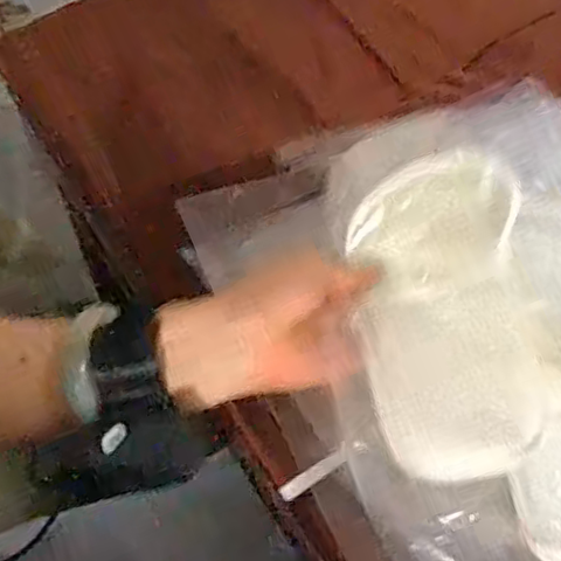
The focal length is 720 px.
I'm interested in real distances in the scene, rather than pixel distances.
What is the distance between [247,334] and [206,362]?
2.6 centimetres

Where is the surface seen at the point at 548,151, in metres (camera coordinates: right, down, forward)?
(0.201, -0.097, 0.533)

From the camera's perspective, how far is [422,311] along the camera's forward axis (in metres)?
0.430

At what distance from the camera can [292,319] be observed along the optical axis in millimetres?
389

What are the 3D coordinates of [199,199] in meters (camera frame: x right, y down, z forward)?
(-0.059, -0.060, 0.529)

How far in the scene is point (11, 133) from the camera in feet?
5.614

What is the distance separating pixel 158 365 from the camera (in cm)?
37.2

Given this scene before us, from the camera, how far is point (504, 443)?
0.366 meters

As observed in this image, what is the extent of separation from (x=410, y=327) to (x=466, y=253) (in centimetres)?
5.6

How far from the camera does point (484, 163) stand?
0.418 m

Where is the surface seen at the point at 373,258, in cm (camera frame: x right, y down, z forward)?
(5.6, -1.3, 43.0)

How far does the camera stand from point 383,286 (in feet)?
1.413

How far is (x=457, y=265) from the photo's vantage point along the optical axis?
0.430 metres

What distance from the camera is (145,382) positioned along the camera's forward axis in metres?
0.373
